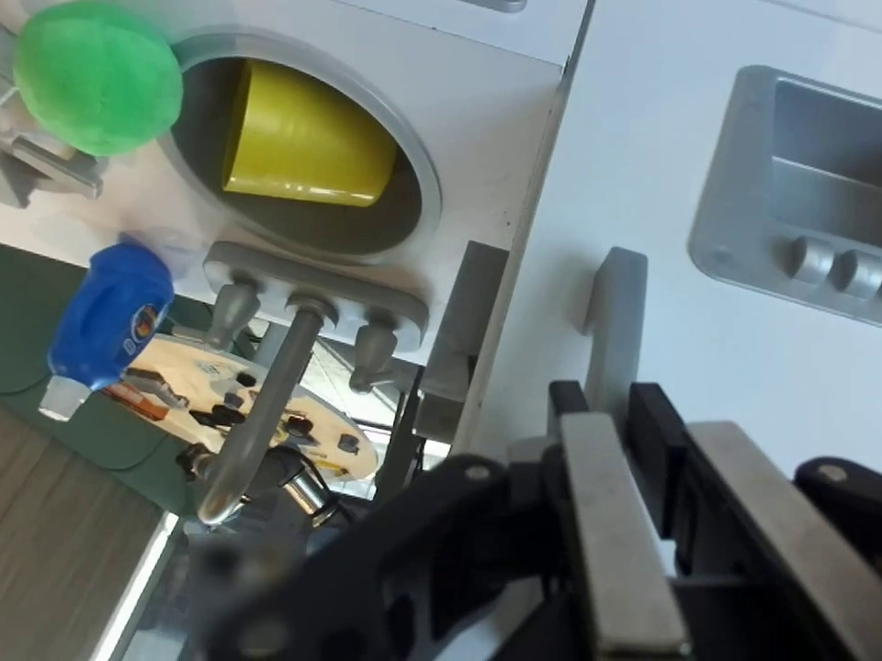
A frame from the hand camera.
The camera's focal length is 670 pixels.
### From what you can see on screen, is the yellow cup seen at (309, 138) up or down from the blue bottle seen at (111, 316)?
Up.

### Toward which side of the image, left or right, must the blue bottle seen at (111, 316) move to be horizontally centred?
Right.

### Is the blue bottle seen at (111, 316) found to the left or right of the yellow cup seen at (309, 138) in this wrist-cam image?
Left.

